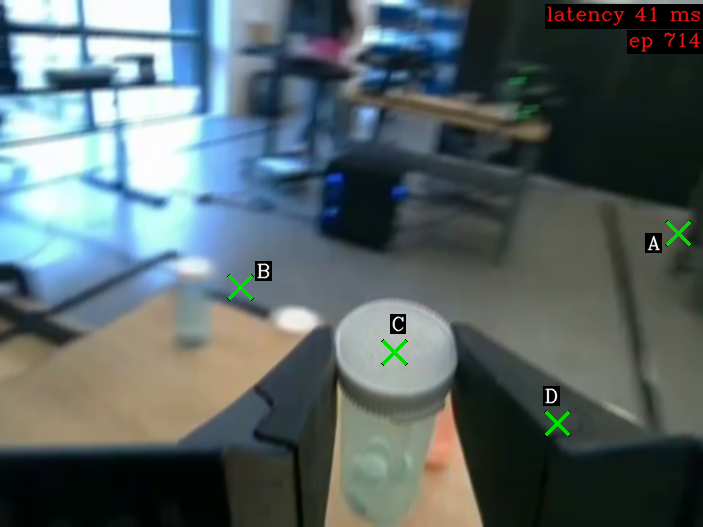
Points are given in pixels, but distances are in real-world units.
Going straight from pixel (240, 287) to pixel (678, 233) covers 3.8 m.
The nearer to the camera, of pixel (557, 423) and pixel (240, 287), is pixel (557, 423).
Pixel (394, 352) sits 0.1 m from the camera.
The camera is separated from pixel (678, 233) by 4.0 m.
